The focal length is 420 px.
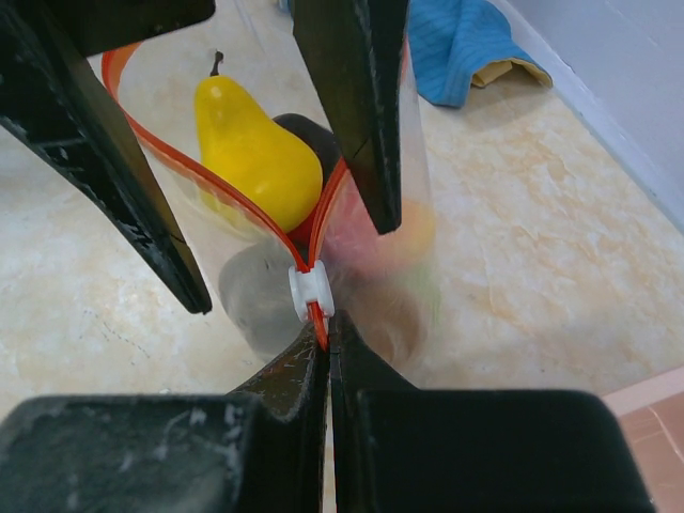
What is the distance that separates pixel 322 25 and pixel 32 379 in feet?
1.136

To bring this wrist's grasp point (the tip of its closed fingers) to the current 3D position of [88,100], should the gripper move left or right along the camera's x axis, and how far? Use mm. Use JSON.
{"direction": "left", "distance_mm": 46}

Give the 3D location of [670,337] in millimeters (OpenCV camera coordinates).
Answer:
(314, 74, 395)

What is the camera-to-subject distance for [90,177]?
0.084 m

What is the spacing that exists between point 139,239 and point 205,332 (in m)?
0.266

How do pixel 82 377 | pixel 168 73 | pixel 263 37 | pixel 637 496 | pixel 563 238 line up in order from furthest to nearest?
1. pixel 263 37
2. pixel 168 73
3. pixel 563 238
4. pixel 82 377
5. pixel 637 496

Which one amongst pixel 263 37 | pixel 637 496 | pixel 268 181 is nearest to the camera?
pixel 637 496

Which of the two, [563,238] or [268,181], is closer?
[268,181]

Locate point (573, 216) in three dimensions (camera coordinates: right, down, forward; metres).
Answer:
(0.248, -0.047, 0.445)

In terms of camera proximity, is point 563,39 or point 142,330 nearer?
point 142,330

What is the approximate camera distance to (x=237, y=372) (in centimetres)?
33.4

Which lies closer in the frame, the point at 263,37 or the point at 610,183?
the point at 610,183

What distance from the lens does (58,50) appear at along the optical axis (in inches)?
2.99

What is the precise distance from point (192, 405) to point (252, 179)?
187 mm

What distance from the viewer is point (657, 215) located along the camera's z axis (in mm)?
460

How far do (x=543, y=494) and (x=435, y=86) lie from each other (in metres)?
0.510

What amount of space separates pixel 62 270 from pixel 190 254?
12.11 inches

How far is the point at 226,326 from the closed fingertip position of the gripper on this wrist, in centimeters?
22.3

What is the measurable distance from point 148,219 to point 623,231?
0.493 metres

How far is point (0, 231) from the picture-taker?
1.188 ft

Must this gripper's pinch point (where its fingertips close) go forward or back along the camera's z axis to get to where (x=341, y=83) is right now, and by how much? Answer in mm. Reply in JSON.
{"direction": "back", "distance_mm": 45}

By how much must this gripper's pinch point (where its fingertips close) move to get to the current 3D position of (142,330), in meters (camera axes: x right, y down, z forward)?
(-0.159, 0.038, 0.190)

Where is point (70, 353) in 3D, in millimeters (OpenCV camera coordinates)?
(-213, 73, 325)

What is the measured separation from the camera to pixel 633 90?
484 mm

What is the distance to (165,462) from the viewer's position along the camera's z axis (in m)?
0.030

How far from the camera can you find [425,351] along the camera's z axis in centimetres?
36.1

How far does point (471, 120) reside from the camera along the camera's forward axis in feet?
1.603
